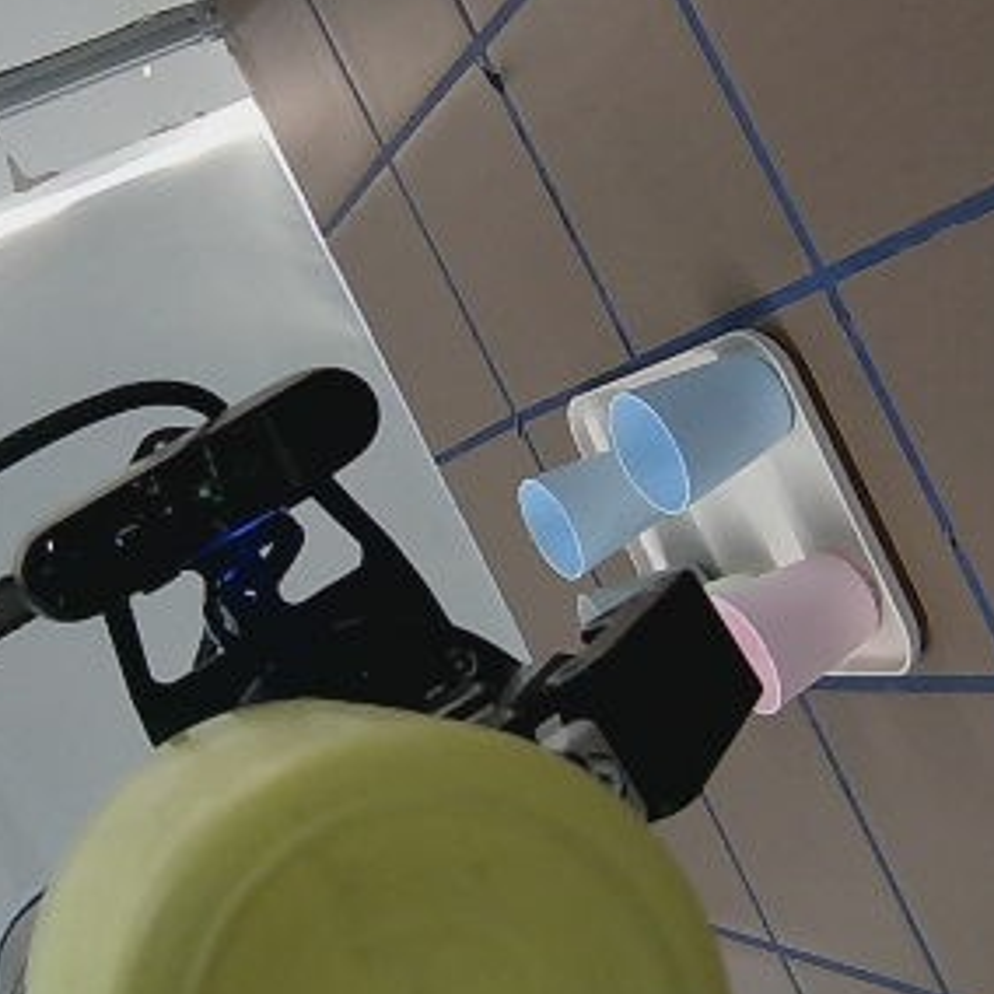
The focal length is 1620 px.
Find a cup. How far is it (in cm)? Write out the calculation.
Position in the image: (691, 425)
Opposite edges: (625, 471), (773, 366)
Size in pixels = √((773 - 625)² + (471 - 366)²) = 181 px
Real size ≈ 10.5 cm
Depth = focal length × real size / size in pixels = 1620 × 10.5 / 181 = 94.0 cm
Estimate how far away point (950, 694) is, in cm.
92.9
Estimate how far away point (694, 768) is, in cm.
25.4
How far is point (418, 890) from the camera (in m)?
0.143
